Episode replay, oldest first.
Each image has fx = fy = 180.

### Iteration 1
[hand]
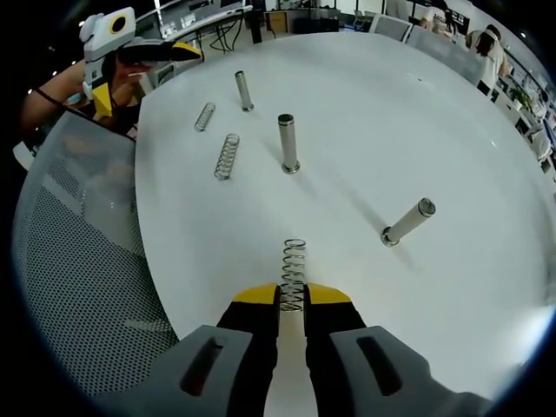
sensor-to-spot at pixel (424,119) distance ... 8 inches.
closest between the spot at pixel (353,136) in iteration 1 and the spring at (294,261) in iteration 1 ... The spring at (294,261) in iteration 1.
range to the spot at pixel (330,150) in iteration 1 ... 7 inches.

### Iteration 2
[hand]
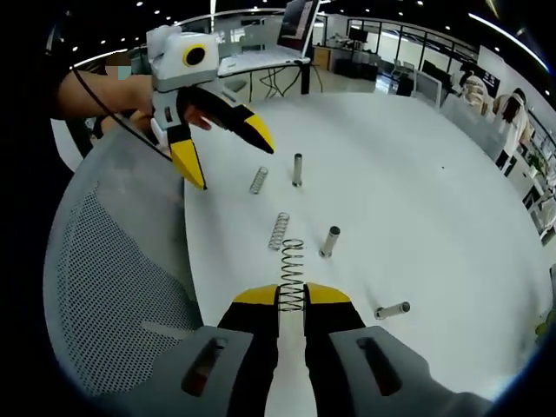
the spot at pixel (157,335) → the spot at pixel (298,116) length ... 22 inches.

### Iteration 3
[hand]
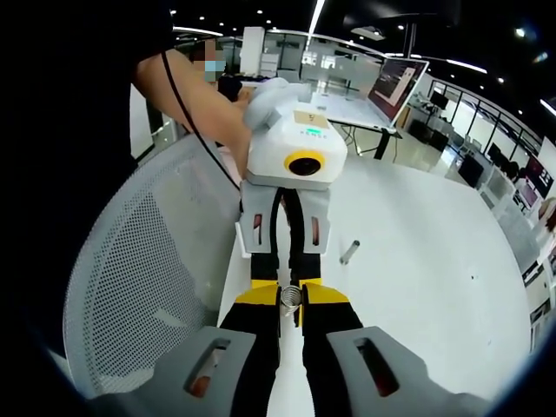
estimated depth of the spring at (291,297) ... 5 inches.
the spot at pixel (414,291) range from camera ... 10 inches.
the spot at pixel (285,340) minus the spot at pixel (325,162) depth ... 3 inches.
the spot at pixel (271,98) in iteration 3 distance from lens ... 4 inches.

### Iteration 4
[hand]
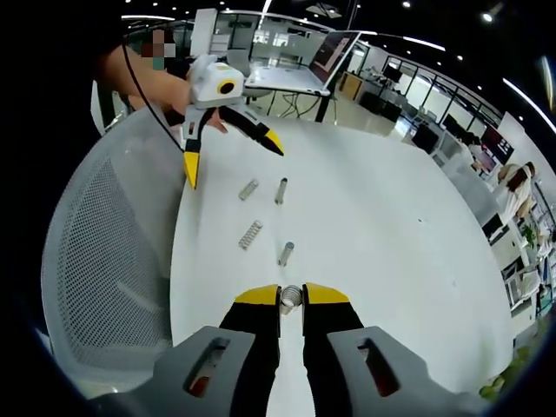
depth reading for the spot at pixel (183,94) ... 9 inches.
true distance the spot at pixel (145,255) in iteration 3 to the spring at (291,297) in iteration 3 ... 7 inches.
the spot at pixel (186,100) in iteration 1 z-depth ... 11 inches.
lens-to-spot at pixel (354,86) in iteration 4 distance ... 158 inches.
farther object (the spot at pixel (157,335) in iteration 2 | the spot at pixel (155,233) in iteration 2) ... The spot at pixel (155,233) in iteration 2.
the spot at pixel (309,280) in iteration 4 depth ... 11 inches.
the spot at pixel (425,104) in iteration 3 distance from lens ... 134 inches.
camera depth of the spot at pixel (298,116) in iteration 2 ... 18 inches.
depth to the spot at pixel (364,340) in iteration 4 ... 2 inches.
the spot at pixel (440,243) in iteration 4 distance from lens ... 15 inches.
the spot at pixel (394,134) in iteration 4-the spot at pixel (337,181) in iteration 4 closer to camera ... The spot at pixel (337,181) in iteration 4.
